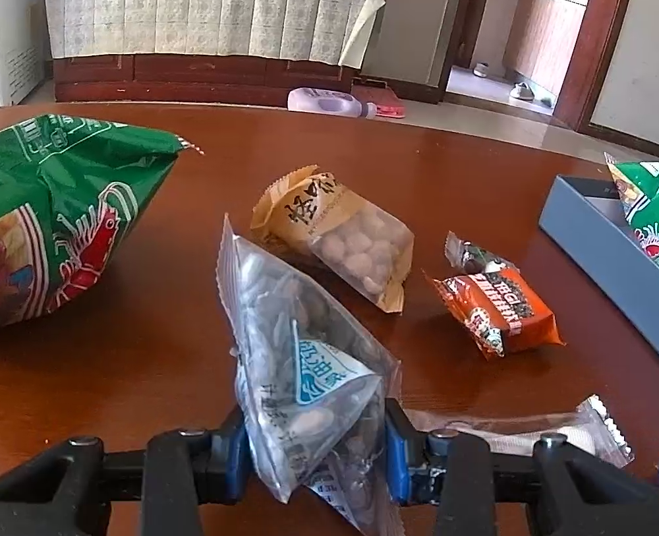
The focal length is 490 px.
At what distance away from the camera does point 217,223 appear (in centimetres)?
26.7

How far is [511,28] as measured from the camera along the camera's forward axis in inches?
127.07

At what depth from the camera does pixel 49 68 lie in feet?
5.876

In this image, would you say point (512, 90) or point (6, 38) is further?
point (512, 90)

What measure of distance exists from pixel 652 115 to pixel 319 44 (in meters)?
2.213

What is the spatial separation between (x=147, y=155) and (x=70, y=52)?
5.785ft

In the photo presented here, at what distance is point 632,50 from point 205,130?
2.830m

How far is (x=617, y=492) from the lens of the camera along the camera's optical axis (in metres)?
0.071

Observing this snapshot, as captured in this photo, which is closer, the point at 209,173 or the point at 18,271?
the point at 18,271

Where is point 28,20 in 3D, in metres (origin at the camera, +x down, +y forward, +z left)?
(-0.977, 1.463, 1.157)

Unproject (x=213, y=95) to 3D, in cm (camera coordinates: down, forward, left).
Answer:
(-65.1, 174.2, 43.2)

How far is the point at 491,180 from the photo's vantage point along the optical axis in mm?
386

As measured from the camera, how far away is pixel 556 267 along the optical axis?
29.2 cm

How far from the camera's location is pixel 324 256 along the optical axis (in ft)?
0.718

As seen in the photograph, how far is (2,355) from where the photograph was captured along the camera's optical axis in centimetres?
16.5

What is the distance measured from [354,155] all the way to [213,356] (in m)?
0.229

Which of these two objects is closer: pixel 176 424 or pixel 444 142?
pixel 176 424

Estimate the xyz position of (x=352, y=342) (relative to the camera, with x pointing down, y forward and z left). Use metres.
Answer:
(0.021, 0.140, -0.007)

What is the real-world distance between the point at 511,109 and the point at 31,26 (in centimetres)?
241.5

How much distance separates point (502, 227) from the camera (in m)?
0.322

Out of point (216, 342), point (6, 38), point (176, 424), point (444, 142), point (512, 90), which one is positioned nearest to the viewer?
point (176, 424)

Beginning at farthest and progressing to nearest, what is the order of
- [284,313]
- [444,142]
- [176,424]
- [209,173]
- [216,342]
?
1. [444,142]
2. [209,173]
3. [216,342]
4. [176,424]
5. [284,313]

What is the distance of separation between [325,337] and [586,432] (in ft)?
0.399
